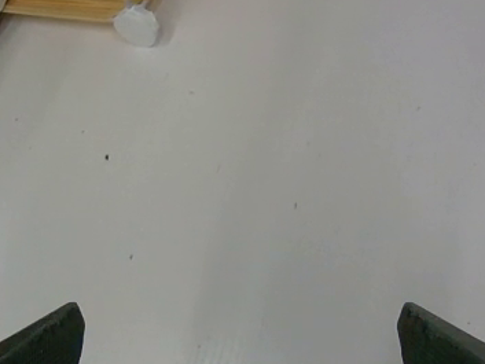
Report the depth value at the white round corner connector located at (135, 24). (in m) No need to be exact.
roughly 0.42 metres
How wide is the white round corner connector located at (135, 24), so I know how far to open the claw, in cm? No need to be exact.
roughly 3 centimetres
